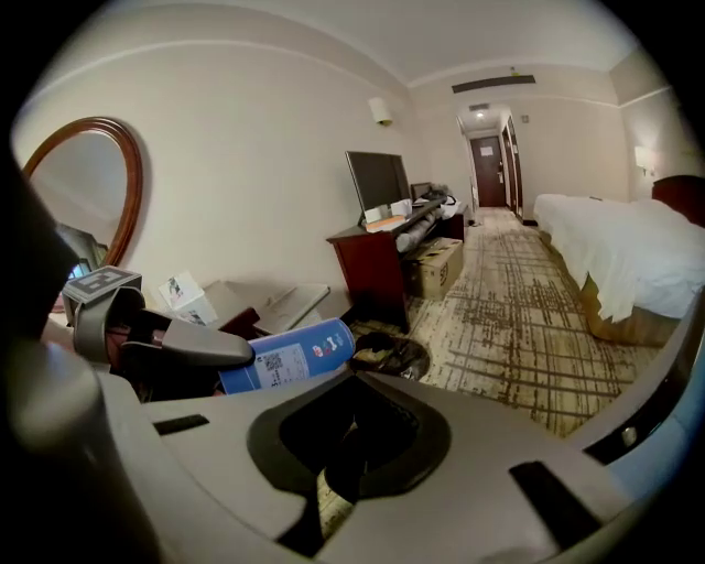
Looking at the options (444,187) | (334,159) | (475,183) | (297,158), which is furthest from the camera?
(475,183)

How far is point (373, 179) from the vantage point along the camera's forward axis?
3.332 ft

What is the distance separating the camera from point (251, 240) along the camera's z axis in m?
0.697

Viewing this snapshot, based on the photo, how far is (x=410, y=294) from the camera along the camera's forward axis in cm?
135.9

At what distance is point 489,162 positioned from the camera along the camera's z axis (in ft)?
9.228

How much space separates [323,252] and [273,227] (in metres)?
0.336

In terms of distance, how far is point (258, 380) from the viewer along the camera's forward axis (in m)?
0.131

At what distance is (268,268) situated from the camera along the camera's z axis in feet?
2.536

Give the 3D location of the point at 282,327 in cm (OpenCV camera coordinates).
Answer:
(-24.5, 15.1, 53.6)

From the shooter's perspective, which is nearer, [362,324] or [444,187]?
[362,324]

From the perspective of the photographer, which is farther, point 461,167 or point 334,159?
point 461,167

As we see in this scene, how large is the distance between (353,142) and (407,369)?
1.601m

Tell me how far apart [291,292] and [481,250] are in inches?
83.40

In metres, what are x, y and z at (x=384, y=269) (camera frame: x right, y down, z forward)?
(0.167, -0.079, 0.879)

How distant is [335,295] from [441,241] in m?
1.079

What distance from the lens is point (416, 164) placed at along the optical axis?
1978mm

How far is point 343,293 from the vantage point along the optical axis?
117.1 centimetres
